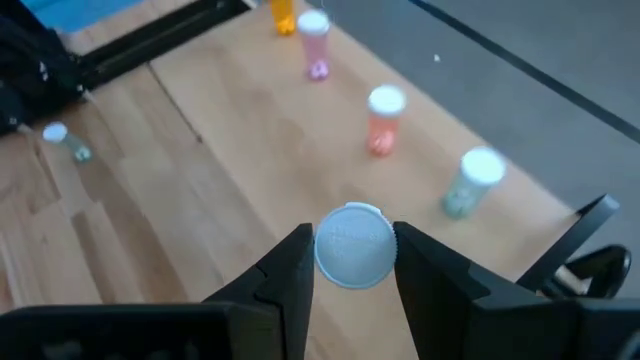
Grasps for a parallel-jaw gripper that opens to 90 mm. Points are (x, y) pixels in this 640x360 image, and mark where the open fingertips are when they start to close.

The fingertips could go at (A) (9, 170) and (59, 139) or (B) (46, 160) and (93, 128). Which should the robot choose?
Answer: B

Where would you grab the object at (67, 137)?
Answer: [[67, 156], [73, 132]]

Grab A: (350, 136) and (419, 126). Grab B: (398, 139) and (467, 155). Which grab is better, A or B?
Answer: A

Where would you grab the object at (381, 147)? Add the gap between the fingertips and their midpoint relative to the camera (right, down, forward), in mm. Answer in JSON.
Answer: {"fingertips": [[354, 121], [413, 128]], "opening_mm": 47, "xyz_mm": [46, -46, 260]}

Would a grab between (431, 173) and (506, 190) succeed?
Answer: Yes

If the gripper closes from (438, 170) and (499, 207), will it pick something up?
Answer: Yes

